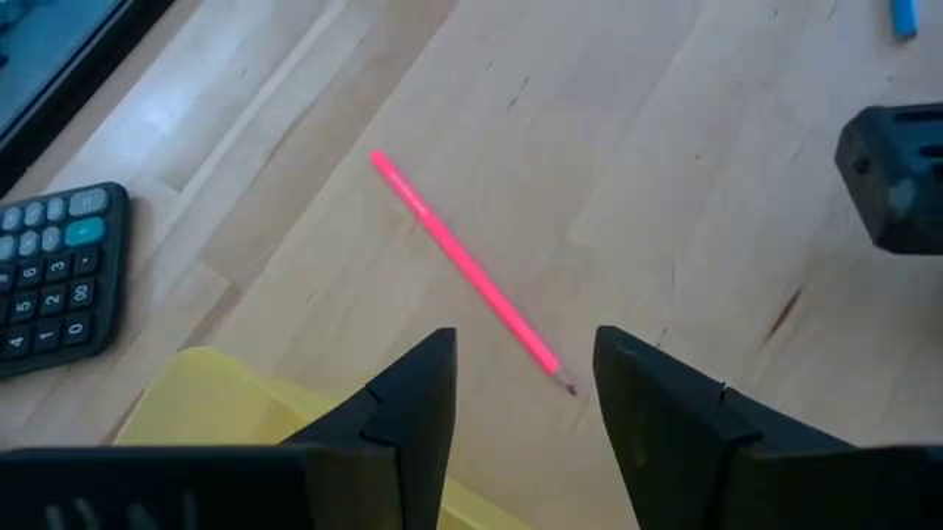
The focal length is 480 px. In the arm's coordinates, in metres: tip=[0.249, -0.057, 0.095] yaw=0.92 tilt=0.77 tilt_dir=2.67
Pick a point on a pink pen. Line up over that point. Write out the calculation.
Pink pen: pixel (436, 228)
Where the gripper would land: (544, 410)
Offset right in the image ≈ -0.050 m
Offset up in the image ≈ 0.092 m
Image right, in the arm's axes = (cos(yaw), sin(yaw)) = (cos(0.92), sin(0.92)) = (0.606, 0.796)
Image up, in the arm's axes = (-sin(yaw), cos(yaw)) = (-0.796, 0.606)
Move = offset right · image right + offset up · image up = -0.050 · (0.606, 0.796) + 0.092 · (-0.796, 0.606) = (-0.104, 0.016) m
Goal = tip + move = (0.249, -0.057) + (-0.104, 0.016) = (0.145, -0.041) m
Length of the move = √((-0.104)² + 0.016²) = 0.105 m
Already lined up (within 0.02 m)? 0.105 ≥ 0.02, so no
